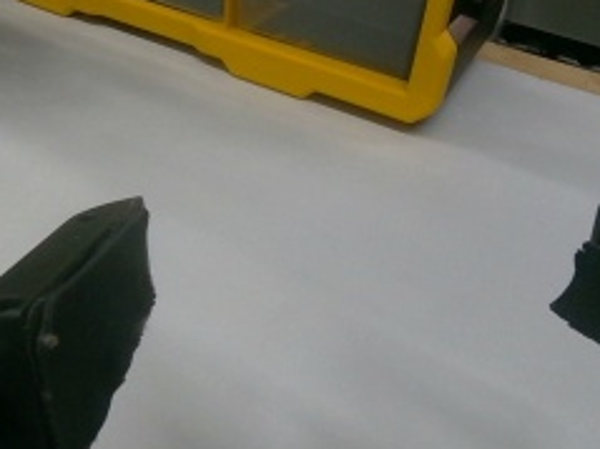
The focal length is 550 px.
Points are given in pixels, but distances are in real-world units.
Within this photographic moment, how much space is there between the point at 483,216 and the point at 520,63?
24.3 centimetres

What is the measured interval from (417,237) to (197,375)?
111 mm

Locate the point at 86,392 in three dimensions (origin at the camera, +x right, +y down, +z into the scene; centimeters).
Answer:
(-2.8, 2.2, 7.2)

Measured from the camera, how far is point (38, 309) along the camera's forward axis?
0.206 feet

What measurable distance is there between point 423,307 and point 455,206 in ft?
0.222

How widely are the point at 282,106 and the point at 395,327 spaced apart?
15.9 cm

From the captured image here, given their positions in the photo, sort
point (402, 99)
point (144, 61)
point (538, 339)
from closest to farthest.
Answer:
point (538, 339)
point (402, 99)
point (144, 61)

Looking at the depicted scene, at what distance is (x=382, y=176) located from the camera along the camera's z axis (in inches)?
10.48

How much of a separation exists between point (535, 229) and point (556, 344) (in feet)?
0.216

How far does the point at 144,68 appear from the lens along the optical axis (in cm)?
32.8

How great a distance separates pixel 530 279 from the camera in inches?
8.71

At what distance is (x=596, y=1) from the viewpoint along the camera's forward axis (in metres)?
1.456

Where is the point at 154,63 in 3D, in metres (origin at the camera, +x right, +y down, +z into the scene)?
(-0.090, -0.100, 0.335)

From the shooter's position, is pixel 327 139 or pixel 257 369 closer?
pixel 257 369

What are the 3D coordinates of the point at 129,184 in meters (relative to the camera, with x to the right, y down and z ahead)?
(-0.076, -0.018, 0.246)

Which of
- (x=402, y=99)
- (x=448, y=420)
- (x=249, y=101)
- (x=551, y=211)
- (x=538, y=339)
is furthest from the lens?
(x=249, y=101)

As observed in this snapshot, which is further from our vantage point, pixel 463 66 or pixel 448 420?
pixel 463 66

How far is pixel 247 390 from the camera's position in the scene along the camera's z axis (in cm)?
17.4

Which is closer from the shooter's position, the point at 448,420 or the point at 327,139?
the point at 448,420

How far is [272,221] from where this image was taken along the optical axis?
0.771ft

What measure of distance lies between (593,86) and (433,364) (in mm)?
336

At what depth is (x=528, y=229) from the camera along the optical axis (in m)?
0.246

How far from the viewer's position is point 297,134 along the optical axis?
29.0 centimetres
